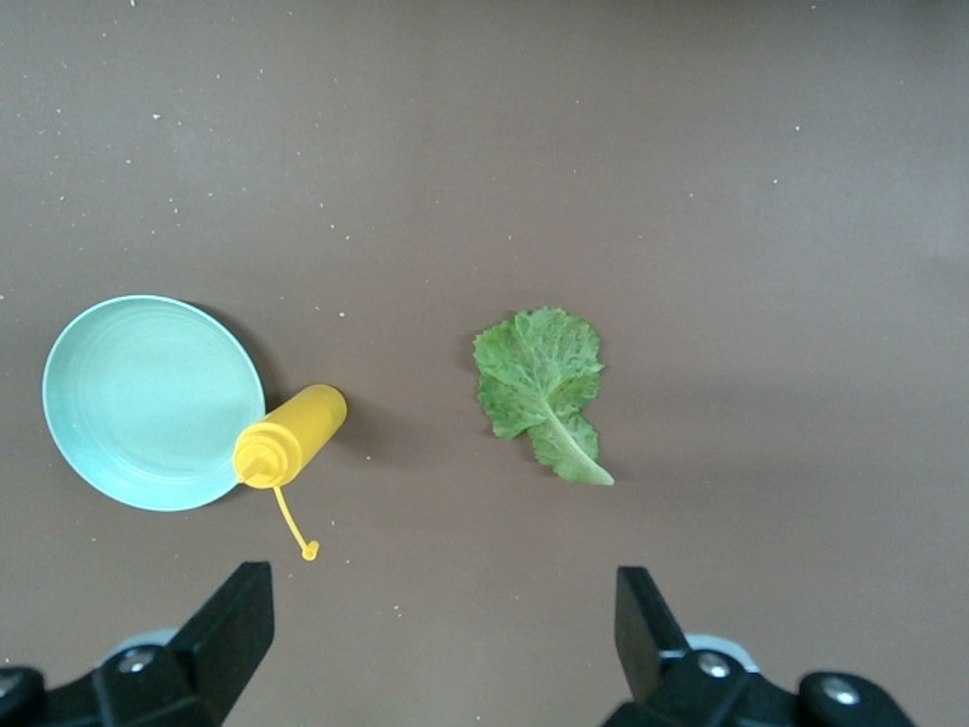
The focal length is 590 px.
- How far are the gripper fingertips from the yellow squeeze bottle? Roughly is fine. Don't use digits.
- twenty-seven centimetres
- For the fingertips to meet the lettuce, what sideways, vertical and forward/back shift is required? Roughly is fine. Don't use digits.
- six centimetres to the right, then two centimetres up, then thirty-six centimetres forward
